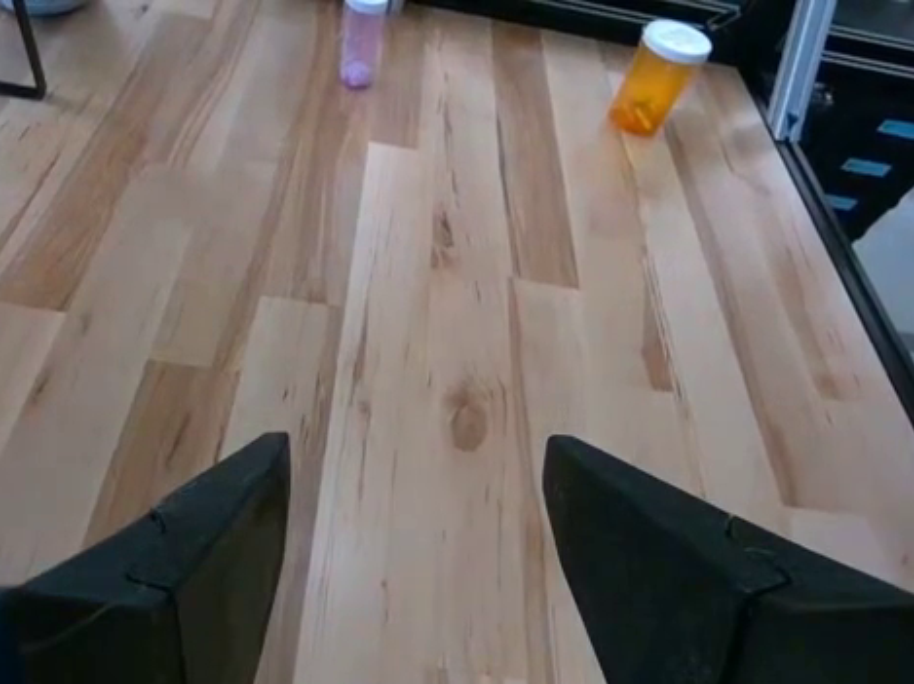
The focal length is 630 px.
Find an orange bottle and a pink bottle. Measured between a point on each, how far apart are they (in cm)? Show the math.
Orange bottle: at (673, 49), depth ≈ 42.4 cm
Pink bottle: at (365, 45), depth ≈ 43.4 cm
Difference across the image ≈ 20.9 cm
Depth difference = 43.4 - 42.4 = 1.0 cm
Distance = sqrt(difference across the image^2 + depth difference^2) = sqrt(20.9^2 + 1.0^2) = 20.9 cm
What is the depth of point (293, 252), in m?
0.352
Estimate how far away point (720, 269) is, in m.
0.398
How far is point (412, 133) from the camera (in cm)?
43.2
